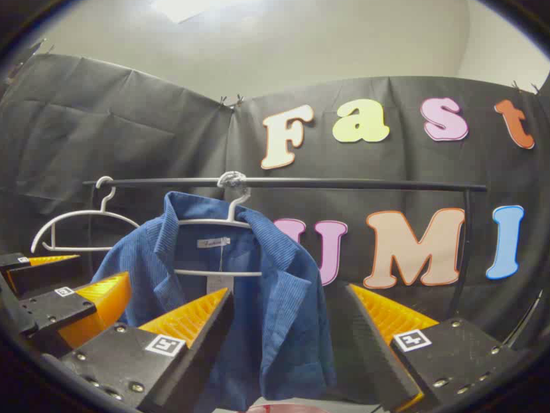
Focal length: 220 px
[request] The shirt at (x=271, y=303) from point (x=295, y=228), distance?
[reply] About 54.0 cm.
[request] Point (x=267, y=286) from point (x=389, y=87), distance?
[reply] About 104.1 cm.
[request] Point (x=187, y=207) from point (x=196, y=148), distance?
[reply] About 82.4 cm.
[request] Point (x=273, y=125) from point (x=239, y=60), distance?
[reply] About 68.2 cm.
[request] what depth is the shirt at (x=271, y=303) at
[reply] About 31.0 cm.
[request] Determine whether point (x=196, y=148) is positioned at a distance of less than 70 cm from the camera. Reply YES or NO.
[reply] NO.
